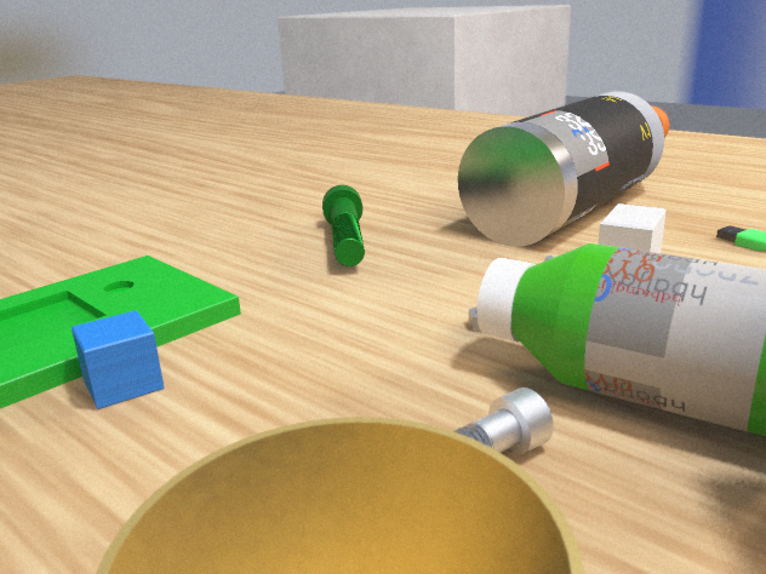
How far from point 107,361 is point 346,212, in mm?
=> 180 millimetres
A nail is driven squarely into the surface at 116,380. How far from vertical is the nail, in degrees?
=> 90 degrees
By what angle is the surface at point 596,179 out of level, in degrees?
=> 90 degrees
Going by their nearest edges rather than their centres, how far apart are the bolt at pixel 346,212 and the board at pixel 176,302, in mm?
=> 59 millimetres
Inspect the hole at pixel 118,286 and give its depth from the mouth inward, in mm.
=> 4 millimetres
